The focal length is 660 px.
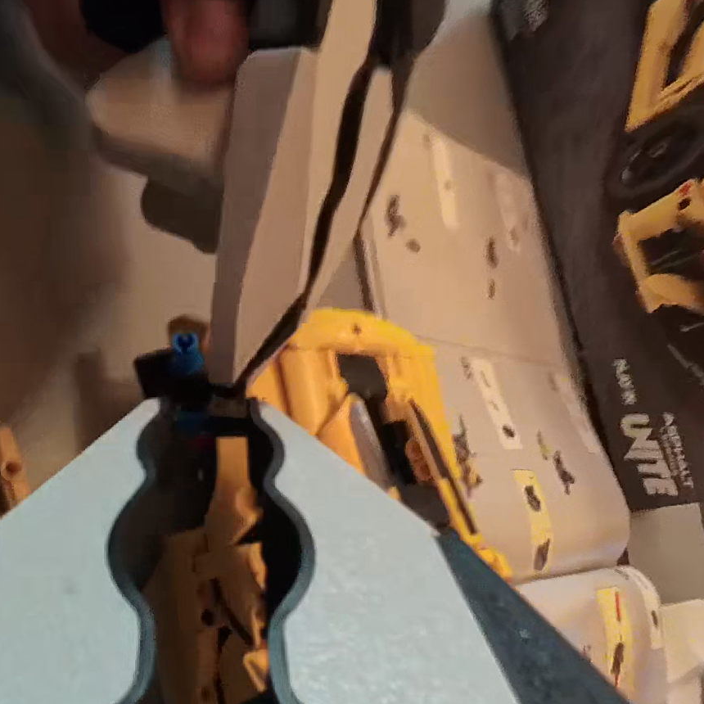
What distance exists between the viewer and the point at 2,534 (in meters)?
0.08

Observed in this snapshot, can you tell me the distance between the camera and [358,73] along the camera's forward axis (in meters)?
0.18

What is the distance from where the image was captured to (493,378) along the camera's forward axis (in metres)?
0.39

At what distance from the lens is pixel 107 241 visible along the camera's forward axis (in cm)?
22.9

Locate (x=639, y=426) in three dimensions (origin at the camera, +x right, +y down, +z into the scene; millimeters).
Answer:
(181, 57, 478)

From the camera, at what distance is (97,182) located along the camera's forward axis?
9.26 inches

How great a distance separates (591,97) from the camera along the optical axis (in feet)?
1.69

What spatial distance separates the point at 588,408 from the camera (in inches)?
19.53

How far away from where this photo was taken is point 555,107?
1.737 ft

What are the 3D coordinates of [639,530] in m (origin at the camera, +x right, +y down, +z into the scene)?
(0.194, 0.132, 0.496)

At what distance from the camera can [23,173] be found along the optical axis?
0.21 metres
